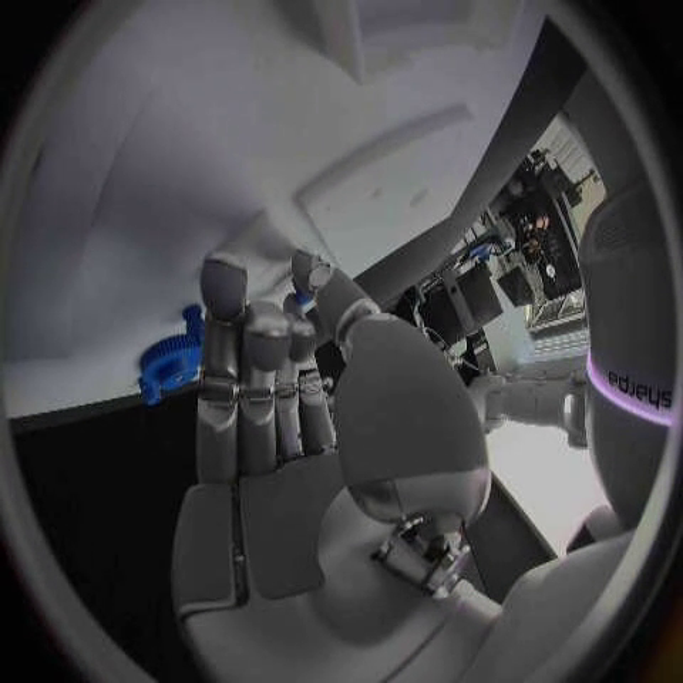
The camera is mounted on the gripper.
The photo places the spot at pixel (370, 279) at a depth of 33 centimeters.
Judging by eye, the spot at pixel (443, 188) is 14 centimeters from the camera.
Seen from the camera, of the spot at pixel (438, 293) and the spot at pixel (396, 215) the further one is the spot at pixel (438, 293).
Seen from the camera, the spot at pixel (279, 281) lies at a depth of 16 centimeters.
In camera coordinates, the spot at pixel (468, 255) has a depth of 94 centimeters.
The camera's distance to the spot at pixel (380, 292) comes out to 47 centimeters.
